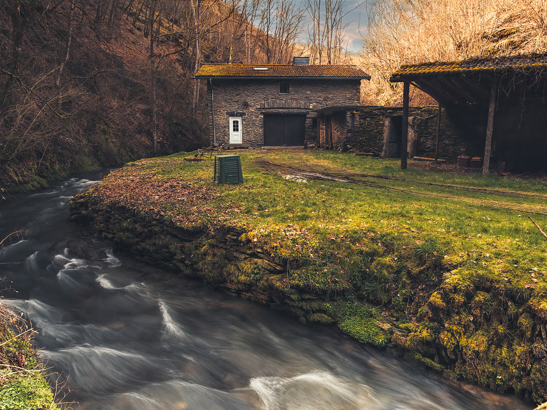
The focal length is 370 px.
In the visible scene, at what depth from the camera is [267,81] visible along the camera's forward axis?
2817 cm

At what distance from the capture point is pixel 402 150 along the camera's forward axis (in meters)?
15.9

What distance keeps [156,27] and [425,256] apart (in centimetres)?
4145

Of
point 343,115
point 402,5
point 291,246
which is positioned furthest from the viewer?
point 402,5

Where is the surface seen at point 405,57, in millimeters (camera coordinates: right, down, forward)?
(11494, -12883, 32520)

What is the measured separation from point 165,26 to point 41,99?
38603 mm

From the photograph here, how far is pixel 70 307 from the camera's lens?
322 inches

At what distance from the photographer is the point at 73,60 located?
77.3ft

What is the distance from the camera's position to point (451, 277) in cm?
638

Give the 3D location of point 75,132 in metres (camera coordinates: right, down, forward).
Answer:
(-7.99, -2.93, 15.07)

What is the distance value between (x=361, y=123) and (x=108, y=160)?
15.7m

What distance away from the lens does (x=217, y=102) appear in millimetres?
28132

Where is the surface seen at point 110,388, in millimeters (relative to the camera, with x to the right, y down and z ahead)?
(-2581, 2906, 5917)

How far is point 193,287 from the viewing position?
28.7 feet

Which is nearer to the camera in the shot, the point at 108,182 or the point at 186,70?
the point at 108,182

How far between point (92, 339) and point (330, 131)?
22.4 m

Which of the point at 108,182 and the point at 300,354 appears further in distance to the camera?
the point at 108,182

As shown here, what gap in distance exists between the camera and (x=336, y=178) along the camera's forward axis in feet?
47.5

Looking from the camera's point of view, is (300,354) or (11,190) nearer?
(300,354)

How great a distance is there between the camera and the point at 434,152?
20360mm

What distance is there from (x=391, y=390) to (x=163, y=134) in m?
26.4

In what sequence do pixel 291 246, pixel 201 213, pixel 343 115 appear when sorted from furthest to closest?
pixel 343 115, pixel 201 213, pixel 291 246

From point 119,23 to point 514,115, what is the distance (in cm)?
3313
